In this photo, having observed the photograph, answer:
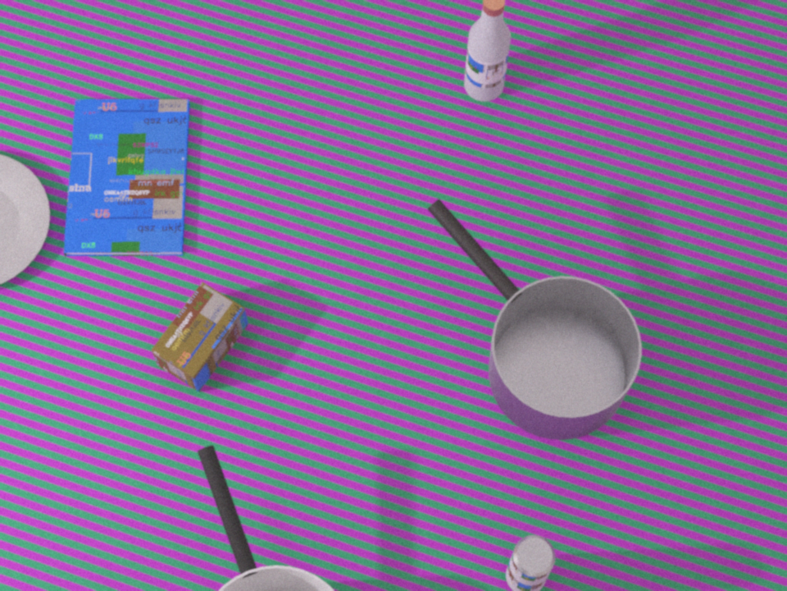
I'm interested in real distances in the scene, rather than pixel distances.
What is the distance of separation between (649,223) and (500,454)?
415 mm

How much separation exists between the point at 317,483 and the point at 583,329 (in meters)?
0.434

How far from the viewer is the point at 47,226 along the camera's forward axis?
7.343 feet

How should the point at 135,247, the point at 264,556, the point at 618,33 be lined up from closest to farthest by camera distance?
the point at 264,556
the point at 135,247
the point at 618,33

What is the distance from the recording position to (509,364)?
7.162ft

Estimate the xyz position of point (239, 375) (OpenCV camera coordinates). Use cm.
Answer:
(-21.5, 11.2, 217.9)

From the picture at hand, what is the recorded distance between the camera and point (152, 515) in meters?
2.105

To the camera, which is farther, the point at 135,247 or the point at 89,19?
the point at 89,19

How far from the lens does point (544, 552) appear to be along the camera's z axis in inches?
76.95

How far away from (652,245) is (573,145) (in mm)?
195

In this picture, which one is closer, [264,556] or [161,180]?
[264,556]

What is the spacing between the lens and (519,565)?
1949 millimetres

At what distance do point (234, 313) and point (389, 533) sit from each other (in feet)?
1.205

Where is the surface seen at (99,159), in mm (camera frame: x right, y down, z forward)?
(-432, -199, 2286)

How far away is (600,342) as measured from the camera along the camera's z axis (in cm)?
219.6

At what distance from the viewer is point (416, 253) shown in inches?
88.53

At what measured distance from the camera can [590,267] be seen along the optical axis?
2.243 m
